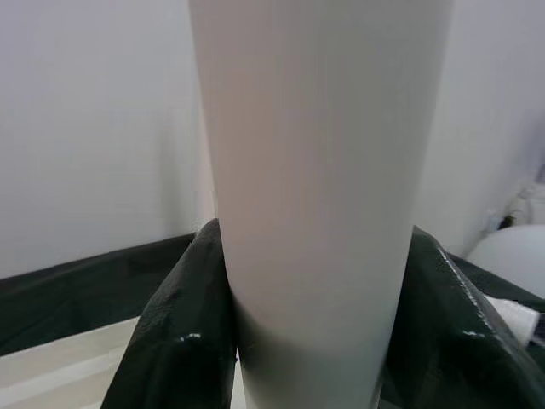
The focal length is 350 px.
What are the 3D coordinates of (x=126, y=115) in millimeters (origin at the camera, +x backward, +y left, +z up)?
(-472, 203, 120)

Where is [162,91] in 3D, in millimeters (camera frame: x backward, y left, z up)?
(-483, 158, 156)

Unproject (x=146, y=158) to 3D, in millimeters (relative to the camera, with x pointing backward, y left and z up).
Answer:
(-506, 188, 66)

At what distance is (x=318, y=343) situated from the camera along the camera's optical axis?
0.060 metres

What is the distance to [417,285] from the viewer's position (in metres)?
0.063

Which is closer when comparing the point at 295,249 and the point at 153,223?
the point at 295,249

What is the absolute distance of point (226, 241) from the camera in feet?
0.202

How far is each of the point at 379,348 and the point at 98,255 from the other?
53.4cm

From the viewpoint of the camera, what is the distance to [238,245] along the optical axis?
0.059 metres

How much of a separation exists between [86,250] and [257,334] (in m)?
0.518

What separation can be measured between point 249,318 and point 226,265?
0.035ft

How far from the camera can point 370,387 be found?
6.9 cm

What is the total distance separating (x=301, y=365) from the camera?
6.3 cm

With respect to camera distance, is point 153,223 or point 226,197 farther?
point 153,223

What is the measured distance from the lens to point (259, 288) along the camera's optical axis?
0.060m

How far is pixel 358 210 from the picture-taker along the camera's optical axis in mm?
53

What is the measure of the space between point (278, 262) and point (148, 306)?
24 mm

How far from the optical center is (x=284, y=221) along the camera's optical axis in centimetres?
5.4

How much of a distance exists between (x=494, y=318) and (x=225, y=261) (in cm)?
4.7

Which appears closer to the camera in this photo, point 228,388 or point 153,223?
point 228,388

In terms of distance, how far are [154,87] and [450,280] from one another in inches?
19.36
